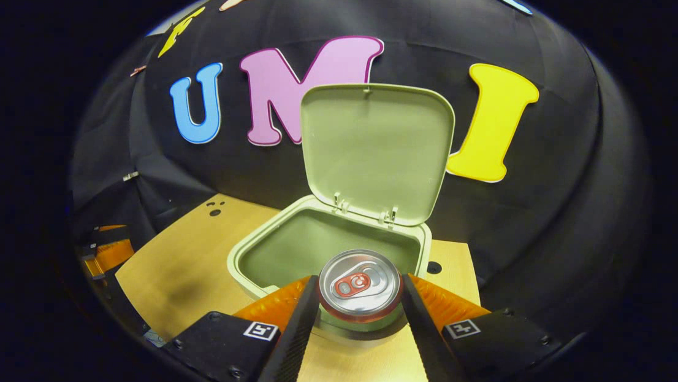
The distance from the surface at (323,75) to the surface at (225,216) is 0.648 m.
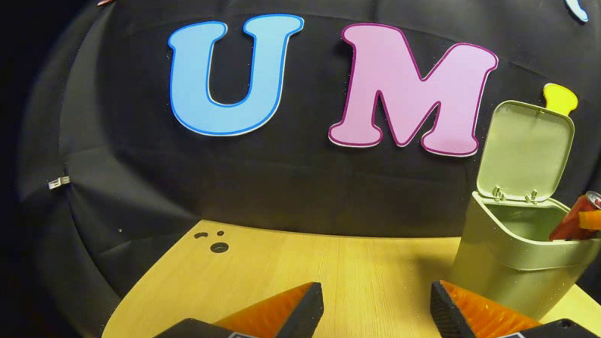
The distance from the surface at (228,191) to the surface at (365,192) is 0.351 m.
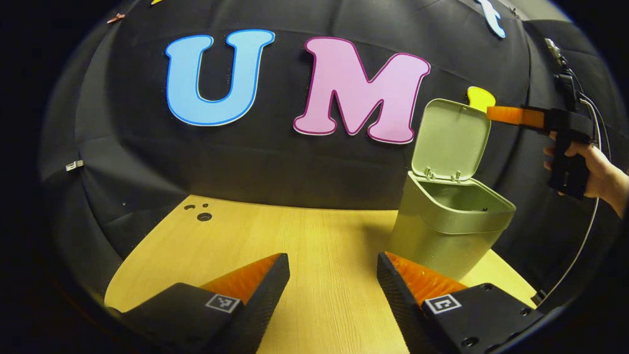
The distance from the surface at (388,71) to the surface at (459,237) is 0.468 m.
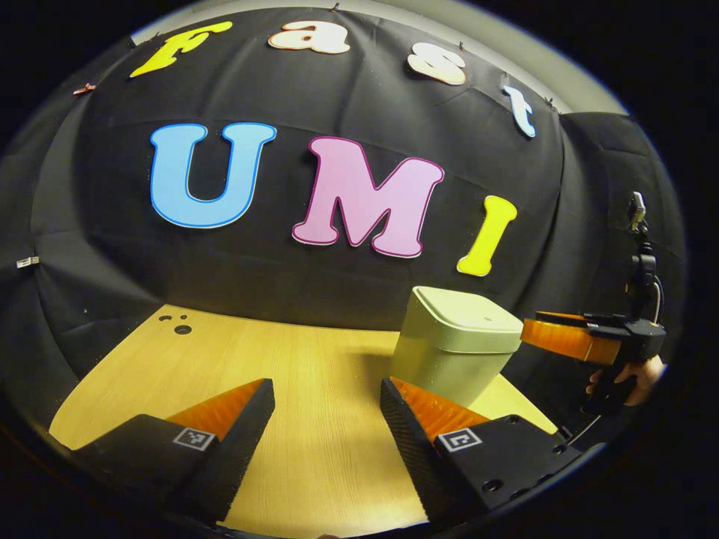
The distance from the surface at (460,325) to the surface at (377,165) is 0.439 m.
